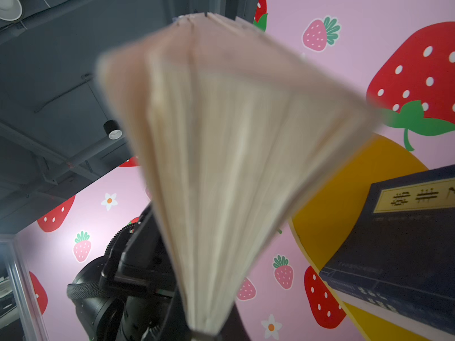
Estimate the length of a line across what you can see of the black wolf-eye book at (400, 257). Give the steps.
Physical size ~ 13.5 cm
Edge pixels: (400, 177), (400, 325)
Apparent size = 325 - 177 = 148 px
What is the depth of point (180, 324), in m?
0.06
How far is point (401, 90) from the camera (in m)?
0.38
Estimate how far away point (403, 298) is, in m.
0.12
